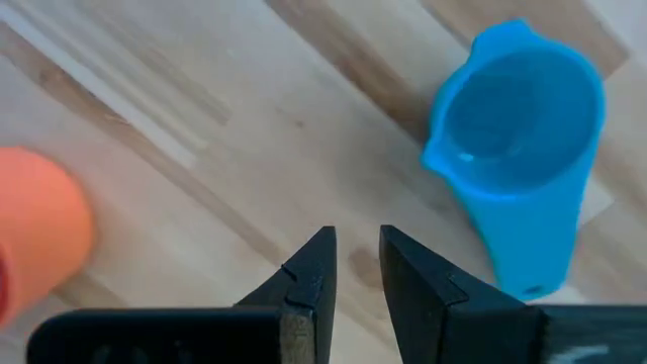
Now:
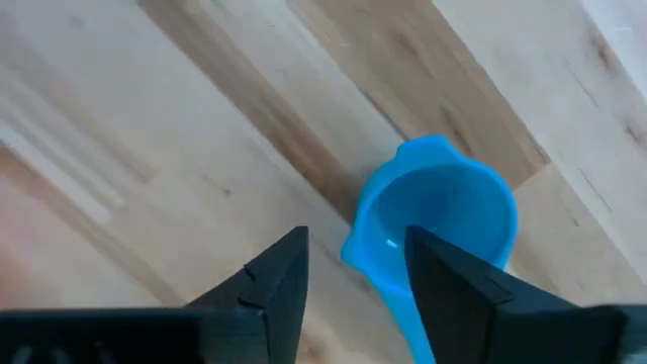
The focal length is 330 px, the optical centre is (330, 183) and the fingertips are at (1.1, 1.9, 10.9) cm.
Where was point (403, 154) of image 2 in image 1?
[480, 45]
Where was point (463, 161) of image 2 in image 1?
[545, 43]
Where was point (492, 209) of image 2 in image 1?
[577, 99]
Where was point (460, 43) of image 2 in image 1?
out of view
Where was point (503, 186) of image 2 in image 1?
[591, 72]
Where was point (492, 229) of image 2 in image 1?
[576, 125]
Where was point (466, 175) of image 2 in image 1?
[548, 62]
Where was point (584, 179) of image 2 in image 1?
out of view
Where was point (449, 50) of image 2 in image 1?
out of view
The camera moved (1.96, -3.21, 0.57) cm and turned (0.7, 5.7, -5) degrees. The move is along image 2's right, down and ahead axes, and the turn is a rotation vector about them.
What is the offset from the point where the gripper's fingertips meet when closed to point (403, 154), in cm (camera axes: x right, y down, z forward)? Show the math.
Match in image 1: (480, 45)
Lens distortion: small
Corrected for the turn = (480, 45) rotated by (-0.7, -5.7, 5) degrees = (452, 67)
Disparity in y = 67 - 154 = -87 px
Pixels from centre = 67 - 183 = -116 px
Depth = (focal length · move down - pixels from centre · move ahead) / disparity = (330 · (-3.21) - (-116) · 0.57) / (-87) = (-1059.3 - (-66.12)) / (-87) = -993.18 / (-87) = 11.4 cm
Right of the camera = (x - centre x) · depth / focal length = (403 - 330) · 11.4 / 330 = 2.5 cm
Down from the camera = (y - centre y) · depth / focal length = (154 - 183) · 11.4 / 330 = -1.0 cm
Offset = (right, down, depth) - fingertips = (2.5, -1.0, 11.4) - (1.1, 1.9, 10.9) = (1.4, -2.9, 0.5) cm
Between the fingers? no
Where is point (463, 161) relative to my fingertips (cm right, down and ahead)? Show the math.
Match in image 1: (545, 43)
Lens distortion: small
Corrected for the turn = (545, 43) rotated by (-0.7, -5.7, 5) degrees = (510, 72)
Disparity in y = 72 - 161 = -89 px
Pixels from centre = 72 - 183 = -111 px
Depth = (focal length · move down - pixels from centre · move ahead) / disparity = (330 · (-3.21) - (-111) · 0.57) / (-89) = (-1059.3 - (-63.27)) / (-89) = -996.03 / (-89) = 11.2 cm
Right of the camera = (x - centre x) · depth / focal length = (463 - 330) · 11.2 / 330 = 4.5 cm
Down from the camera = (y - centre y) · depth / focal length = (161 - 183) · 11.2 / 330 = -0.7 cm
Offset = (right, down, depth) - fingertips = (4.5, -0.7, 11.2) - (1.1, 1.9, 10.9) = (3.4, -2.6, 0.3) cm
Between the fingers? no
